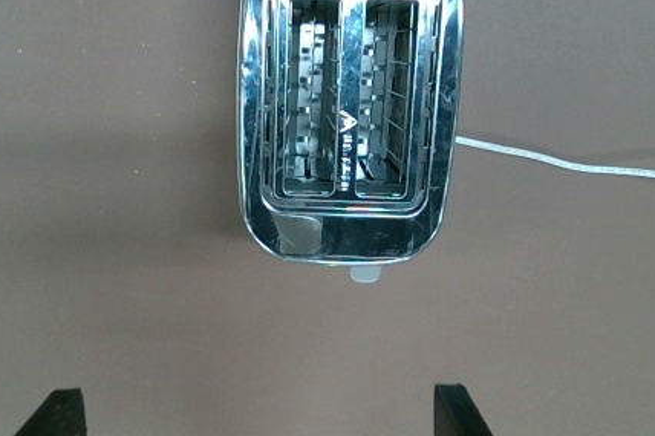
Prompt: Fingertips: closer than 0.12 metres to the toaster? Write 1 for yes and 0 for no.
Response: 0

